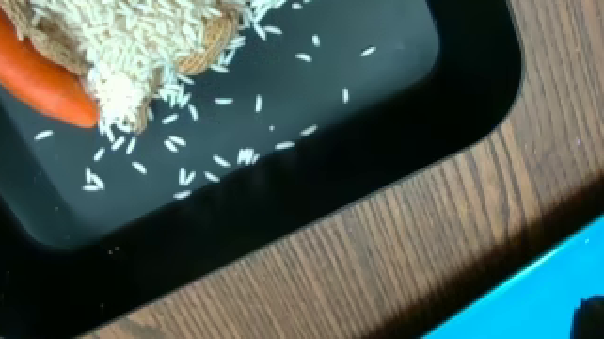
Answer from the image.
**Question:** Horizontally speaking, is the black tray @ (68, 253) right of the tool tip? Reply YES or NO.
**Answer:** NO.

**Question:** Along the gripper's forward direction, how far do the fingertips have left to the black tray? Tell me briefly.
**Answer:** 10.3 centimeters.

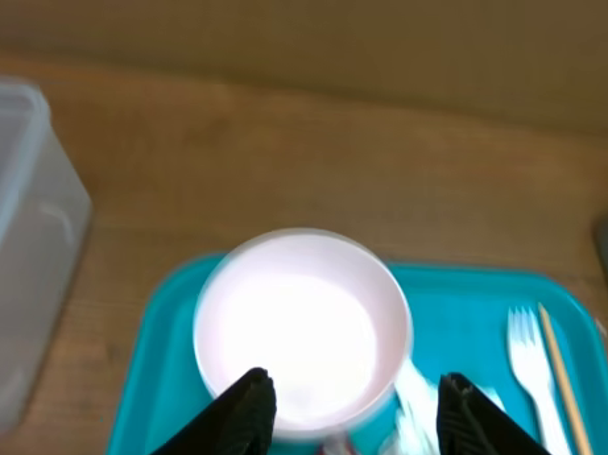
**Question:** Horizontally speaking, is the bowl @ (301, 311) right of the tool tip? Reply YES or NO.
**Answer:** NO.

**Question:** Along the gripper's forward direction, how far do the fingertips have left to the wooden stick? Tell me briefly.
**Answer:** 11.9 centimeters.

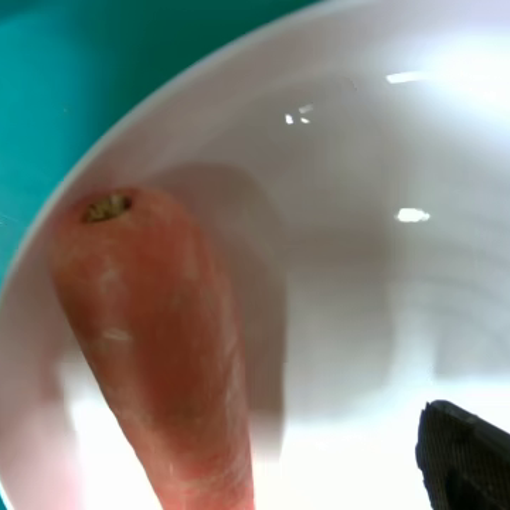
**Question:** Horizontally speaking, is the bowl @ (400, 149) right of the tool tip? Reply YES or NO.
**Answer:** YES.

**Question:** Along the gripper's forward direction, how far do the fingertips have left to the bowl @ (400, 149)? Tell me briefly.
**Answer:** 2.1 centimeters.

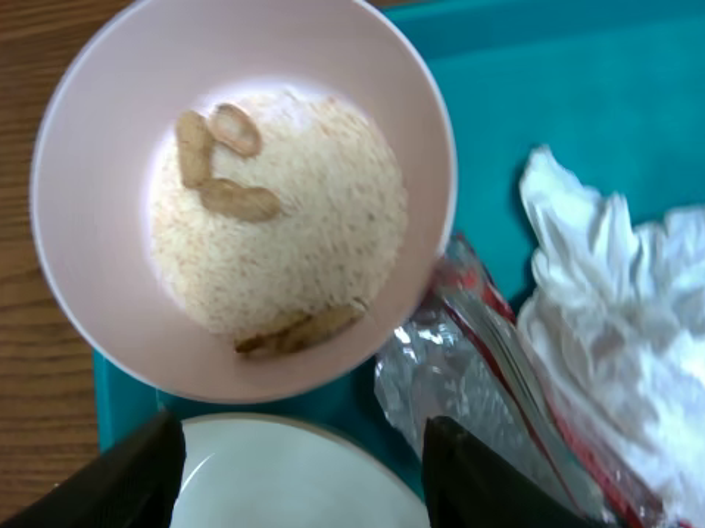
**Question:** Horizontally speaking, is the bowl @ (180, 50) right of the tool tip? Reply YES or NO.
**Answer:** NO.

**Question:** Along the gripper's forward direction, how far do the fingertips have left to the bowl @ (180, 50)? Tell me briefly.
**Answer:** 9.6 centimeters.

